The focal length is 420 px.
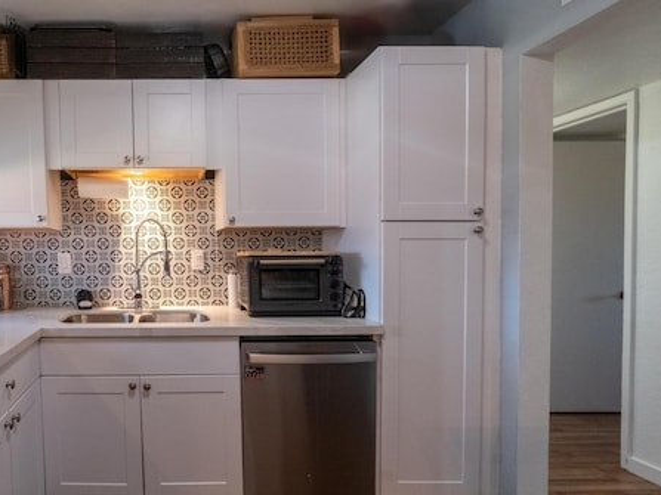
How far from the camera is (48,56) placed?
1.95m

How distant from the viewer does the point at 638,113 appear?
2.53m

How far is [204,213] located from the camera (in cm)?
239

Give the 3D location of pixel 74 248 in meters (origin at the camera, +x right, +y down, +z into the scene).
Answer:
(-1.49, 0.01, 2.29)

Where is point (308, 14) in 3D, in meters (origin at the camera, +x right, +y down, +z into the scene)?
(-0.12, -1.17, 2.08)

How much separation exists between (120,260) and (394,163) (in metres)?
1.63

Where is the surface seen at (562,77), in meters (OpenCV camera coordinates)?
(1.21, -0.90, 2.32)

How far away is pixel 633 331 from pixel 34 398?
10.2 ft

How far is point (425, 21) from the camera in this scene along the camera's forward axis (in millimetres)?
2261

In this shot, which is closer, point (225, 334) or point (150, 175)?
point (225, 334)

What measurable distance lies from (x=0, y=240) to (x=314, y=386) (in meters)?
1.98

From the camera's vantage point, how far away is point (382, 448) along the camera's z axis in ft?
6.16

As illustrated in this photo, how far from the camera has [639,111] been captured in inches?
99.6

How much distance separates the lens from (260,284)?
199 cm

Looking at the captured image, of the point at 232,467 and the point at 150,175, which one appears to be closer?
the point at 232,467

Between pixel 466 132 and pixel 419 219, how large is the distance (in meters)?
0.43

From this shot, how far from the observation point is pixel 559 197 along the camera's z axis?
3331 millimetres

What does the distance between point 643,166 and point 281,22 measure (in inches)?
84.4

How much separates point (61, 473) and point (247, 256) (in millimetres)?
1285

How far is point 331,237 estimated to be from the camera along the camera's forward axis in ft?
7.88
